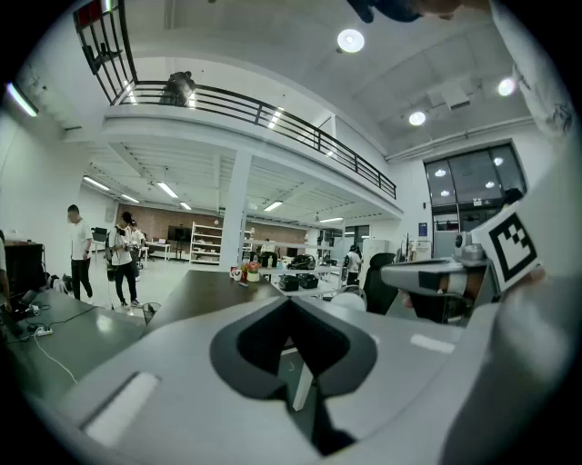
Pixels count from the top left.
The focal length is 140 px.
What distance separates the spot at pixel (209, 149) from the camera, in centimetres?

151.0 cm.

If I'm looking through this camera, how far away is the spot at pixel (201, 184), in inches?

128.3 in.

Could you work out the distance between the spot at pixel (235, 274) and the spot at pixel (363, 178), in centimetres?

300.7 cm.

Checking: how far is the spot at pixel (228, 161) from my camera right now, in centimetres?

220.1 cm.

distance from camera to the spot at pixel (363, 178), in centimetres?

265.4 cm.

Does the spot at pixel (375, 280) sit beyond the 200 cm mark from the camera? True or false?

False.

